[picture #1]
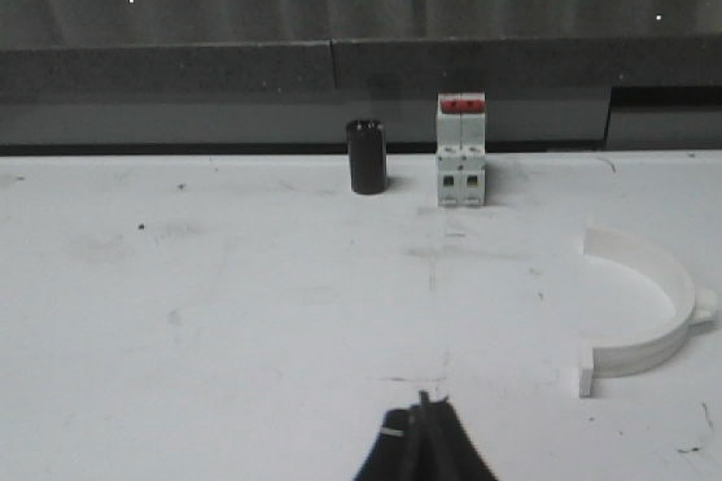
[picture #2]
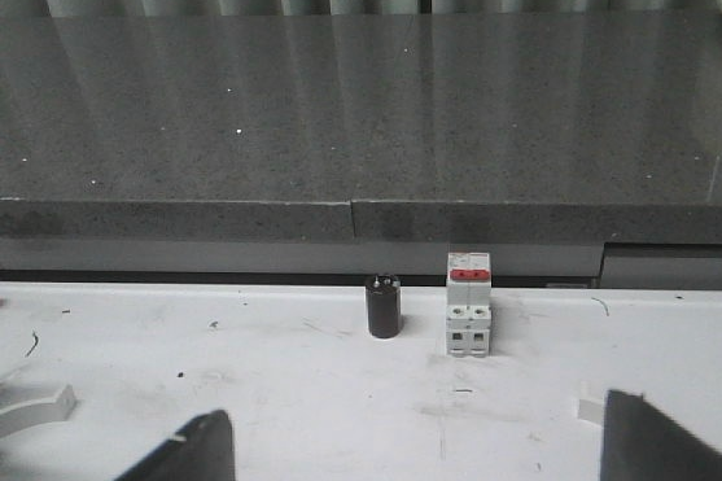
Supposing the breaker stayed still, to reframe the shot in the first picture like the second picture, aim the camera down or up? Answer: up
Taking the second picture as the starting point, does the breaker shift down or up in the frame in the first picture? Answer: up
